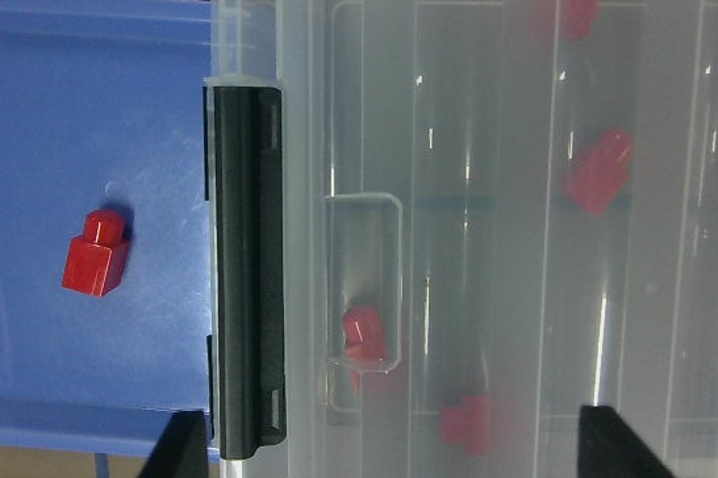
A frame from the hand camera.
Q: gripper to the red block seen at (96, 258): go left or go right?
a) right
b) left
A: b)
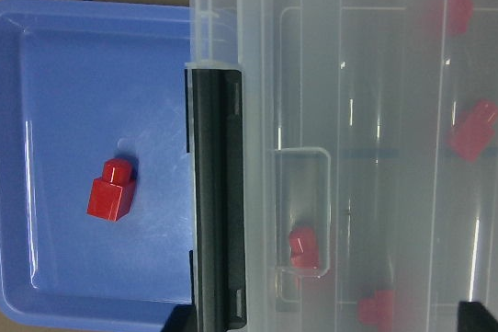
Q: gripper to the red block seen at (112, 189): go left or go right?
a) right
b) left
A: b)
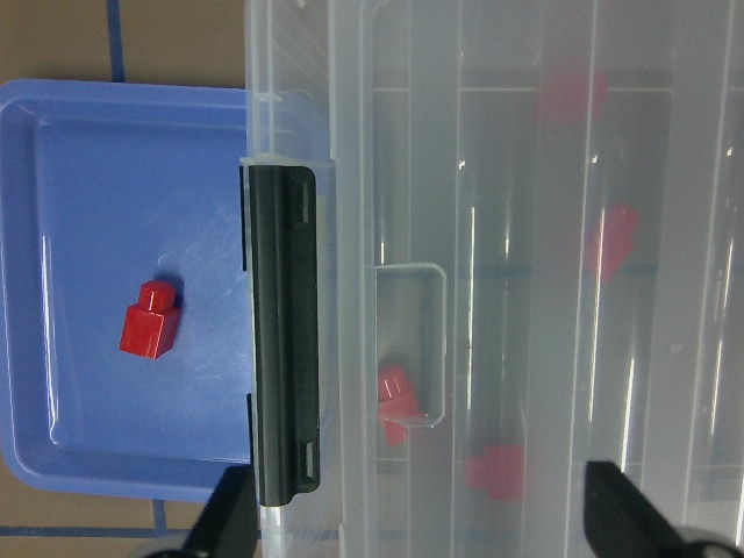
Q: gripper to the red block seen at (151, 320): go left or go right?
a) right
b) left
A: b)
